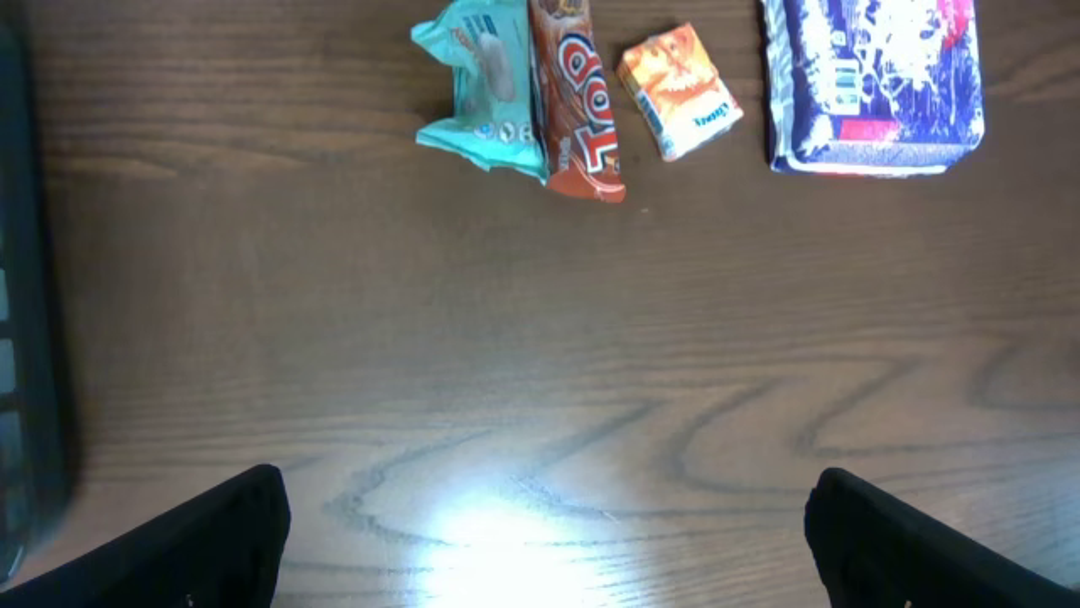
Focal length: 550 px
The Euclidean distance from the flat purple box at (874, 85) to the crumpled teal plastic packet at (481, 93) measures 24cm.
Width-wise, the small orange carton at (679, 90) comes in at 5cm.
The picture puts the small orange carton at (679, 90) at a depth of 34cm.
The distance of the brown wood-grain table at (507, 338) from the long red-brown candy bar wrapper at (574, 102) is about 15cm.
